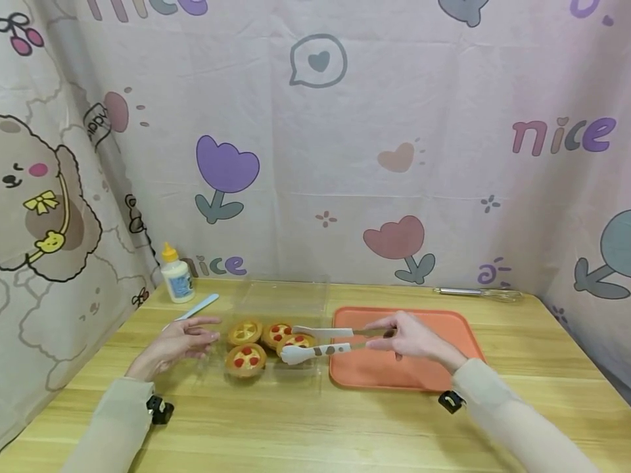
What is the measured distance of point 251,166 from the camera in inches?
26.40

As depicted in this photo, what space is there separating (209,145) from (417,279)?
2.060 ft

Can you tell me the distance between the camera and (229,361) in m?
0.569

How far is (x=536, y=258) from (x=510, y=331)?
0.730 ft

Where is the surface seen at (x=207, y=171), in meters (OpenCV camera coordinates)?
(-0.240, -0.162, 0.691)

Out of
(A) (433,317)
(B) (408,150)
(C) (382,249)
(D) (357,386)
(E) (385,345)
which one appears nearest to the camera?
(E) (385,345)

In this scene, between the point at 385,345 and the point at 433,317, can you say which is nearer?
the point at 385,345

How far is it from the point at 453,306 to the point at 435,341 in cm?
31.8

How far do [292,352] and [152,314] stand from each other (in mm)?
396

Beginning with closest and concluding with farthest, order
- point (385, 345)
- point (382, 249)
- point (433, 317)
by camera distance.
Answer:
point (385, 345), point (433, 317), point (382, 249)

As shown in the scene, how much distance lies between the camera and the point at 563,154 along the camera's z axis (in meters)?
0.595

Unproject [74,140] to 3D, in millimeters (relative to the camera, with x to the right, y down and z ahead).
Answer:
(-427, -190, 564)

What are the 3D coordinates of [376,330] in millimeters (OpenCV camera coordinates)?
(109, 188, 544)

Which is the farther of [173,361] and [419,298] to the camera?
[419,298]

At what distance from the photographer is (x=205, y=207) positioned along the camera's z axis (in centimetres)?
74.0

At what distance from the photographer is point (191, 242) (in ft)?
2.641

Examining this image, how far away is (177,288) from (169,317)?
0.075 m

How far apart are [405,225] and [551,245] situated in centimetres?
35.5

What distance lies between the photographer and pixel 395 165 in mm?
641

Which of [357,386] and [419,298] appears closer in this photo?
[357,386]

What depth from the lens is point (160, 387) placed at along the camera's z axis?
571 mm

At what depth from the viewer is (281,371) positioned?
1.918 feet

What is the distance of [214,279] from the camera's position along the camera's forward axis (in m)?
0.849
